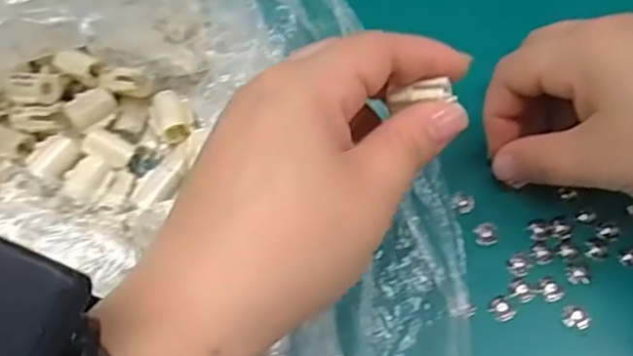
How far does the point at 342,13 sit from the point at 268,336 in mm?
161

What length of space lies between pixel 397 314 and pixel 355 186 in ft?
0.32

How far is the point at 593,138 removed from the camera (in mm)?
247

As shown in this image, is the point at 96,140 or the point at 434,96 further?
the point at 96,140

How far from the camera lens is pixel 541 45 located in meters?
0.27

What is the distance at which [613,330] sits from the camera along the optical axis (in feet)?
0.87

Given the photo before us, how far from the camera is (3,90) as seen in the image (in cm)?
30.4

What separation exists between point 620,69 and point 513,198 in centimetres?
8.4

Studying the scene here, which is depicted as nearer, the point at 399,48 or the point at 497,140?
the point at 399,48

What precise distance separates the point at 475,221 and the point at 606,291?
0.06 m

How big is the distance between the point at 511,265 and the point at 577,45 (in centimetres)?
9.7

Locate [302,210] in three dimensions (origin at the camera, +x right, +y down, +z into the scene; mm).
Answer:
(-4, 9, 179)

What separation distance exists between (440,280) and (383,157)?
0.276 ft

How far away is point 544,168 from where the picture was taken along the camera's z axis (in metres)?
0.27

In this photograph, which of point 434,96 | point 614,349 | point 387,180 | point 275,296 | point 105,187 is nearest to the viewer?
point 275,296

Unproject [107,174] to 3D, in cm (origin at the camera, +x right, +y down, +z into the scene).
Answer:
(-9.3, -0.2, 29.3)

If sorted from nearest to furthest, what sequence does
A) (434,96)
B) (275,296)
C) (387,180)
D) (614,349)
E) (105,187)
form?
(275,296) → (387,180) → (434,96) → (614,349) → (105,187)

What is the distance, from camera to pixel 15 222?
24.6 centimetres

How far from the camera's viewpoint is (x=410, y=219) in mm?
277

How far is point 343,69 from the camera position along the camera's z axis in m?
0.20

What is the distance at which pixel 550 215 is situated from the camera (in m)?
0.29

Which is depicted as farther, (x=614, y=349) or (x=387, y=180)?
(x=614, y=349)

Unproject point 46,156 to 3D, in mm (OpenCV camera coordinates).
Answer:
(-118, -9, 288)
